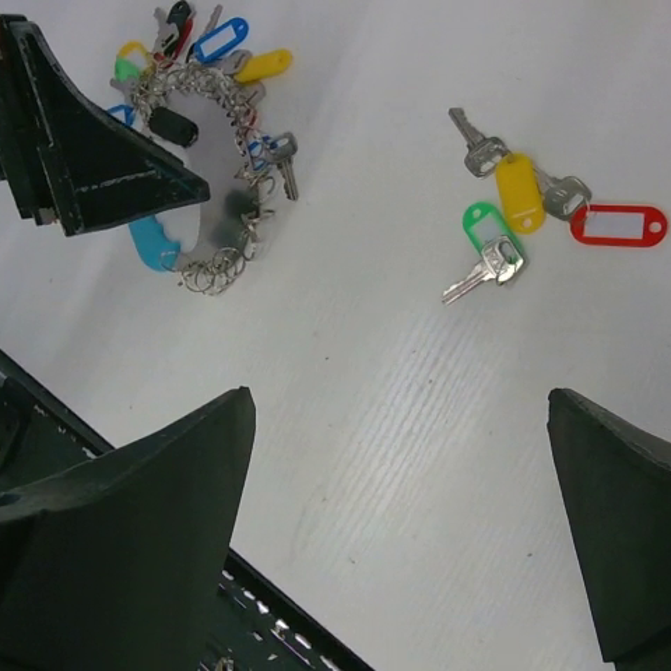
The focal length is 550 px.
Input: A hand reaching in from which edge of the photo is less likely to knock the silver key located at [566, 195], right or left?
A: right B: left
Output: B
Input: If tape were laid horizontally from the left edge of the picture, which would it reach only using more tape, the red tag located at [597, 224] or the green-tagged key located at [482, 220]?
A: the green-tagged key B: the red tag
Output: B
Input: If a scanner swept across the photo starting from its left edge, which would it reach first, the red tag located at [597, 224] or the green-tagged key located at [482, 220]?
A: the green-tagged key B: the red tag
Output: A
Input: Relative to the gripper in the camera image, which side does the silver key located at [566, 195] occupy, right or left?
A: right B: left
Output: A
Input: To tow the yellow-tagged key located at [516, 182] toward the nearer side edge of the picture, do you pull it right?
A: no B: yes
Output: B
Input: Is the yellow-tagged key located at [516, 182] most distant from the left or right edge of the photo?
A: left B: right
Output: A
